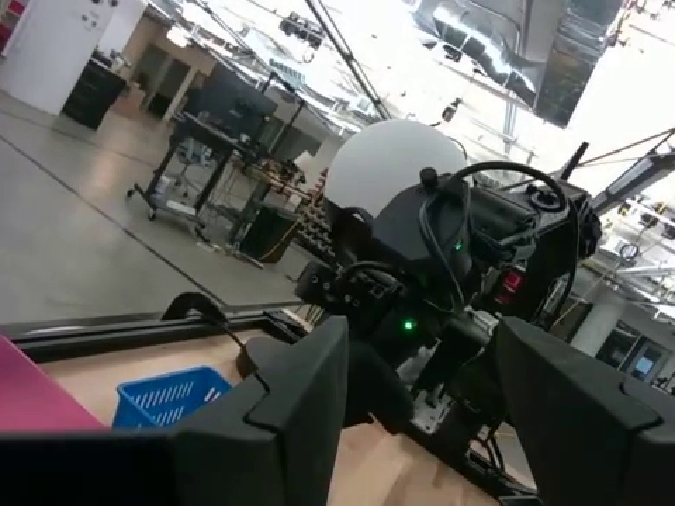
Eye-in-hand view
**Question:** Camera-to-point (175, 59) range?
(A) 4.66 meters (B) 6.78 meters (C) 9.86 meters
**Answer:** A

**Question:** How far away does point (598, 442) sit from the point where this was shot?
(A) 0.13 meters (B) 0.04 meters (C) 0.06 meters (D) 0.09 meters
**Answer:** C

**Question:** Which one is closer up, point (228, 222) or point (132, 61)?
(A) point (228, 222) (B) point (132, 61)
**Answer:** A

**Question:** how far apart point (598, 442) and point (0, 402)
(A) 0.07 meters (B) 0.37 meters (C) 0.21 meters (D) 0.12 meters
**Answer:** B

**Question:** In this image, which is closer: point (563, 399) or point (0, 402)?
(A) point (0, 402) (B) point (563, 399)
**Answer:** B

**Question:** Depth of point (653, 308) from the viewer?
(A) 2.01 meters (B) 3.72 meters
**Answer:** B

